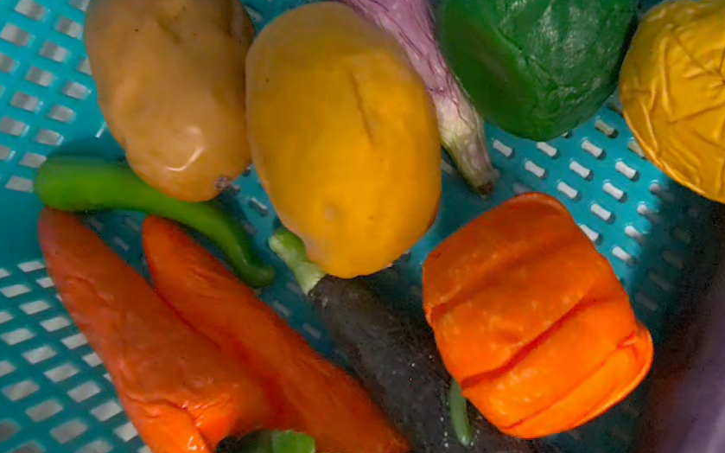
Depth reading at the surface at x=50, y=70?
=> 262 mm.
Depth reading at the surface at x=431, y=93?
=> 213 mm.
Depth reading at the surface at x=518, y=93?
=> 174 mm.
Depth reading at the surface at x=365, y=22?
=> 195 mm.
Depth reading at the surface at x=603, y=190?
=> 210 mm.
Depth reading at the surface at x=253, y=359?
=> 225 mm.
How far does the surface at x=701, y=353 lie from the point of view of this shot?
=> 160 mm.
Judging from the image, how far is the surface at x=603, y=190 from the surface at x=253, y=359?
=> 141 mm.
